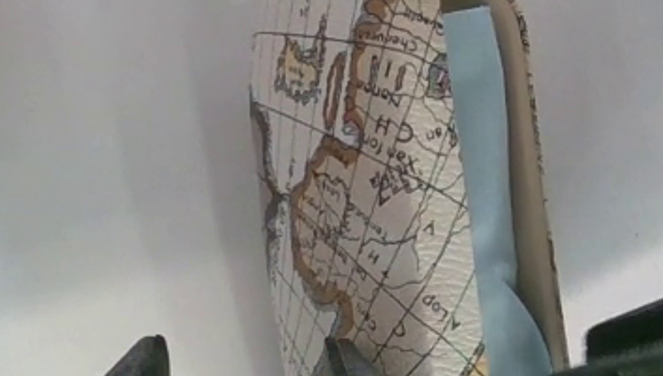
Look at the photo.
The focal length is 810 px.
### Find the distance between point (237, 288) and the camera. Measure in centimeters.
About 20.6cm

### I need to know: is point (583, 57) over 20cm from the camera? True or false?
True

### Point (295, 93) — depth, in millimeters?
About 147mm

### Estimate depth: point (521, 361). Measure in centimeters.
About 20.0cm

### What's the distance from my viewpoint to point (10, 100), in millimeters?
About 188mm

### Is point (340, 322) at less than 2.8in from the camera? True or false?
False

